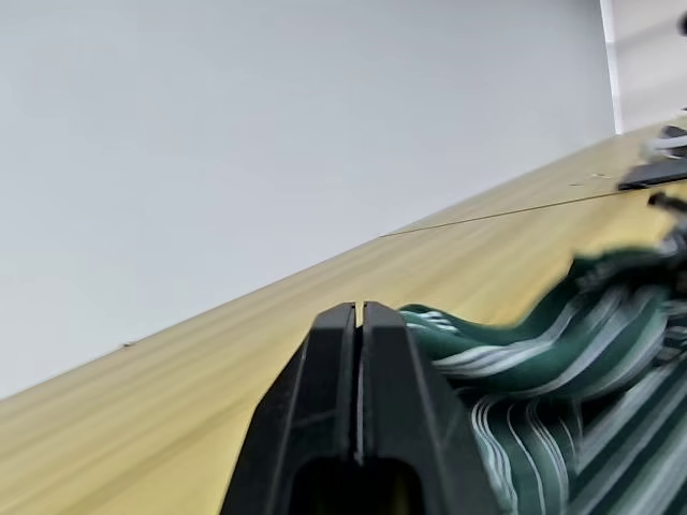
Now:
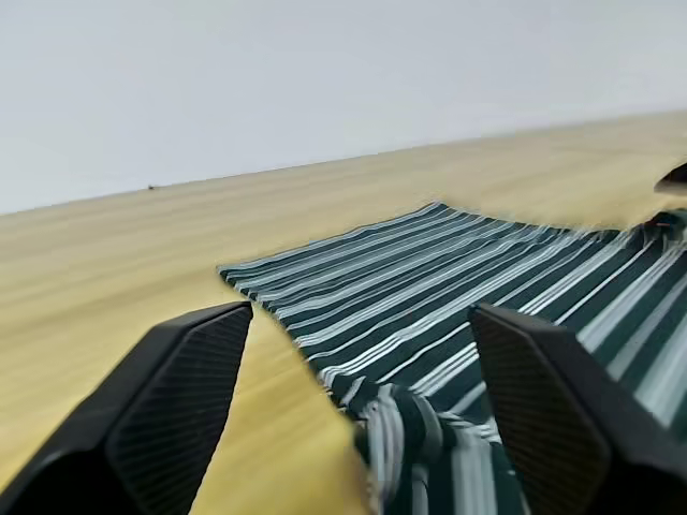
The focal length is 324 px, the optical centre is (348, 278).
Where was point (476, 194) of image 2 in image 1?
[430, 285]
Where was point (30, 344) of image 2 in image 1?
out of view
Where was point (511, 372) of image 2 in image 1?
on the gripper
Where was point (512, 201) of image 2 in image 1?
[462, 284]
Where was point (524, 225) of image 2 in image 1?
hidden
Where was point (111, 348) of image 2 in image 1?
out of view
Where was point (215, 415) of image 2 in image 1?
on the gripper
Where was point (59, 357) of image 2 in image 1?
out of view
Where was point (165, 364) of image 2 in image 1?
on the gripper
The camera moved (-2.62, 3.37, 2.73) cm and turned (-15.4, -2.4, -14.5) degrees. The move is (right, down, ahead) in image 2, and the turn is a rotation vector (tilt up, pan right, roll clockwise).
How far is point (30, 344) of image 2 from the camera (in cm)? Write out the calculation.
In image 1: out of view, so can't triangulate
Depth: about 23.7 cm
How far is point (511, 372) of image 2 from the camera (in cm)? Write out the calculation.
In image 1: it moves with the camera, so can't triangulate
Depth: about 7.2 cm
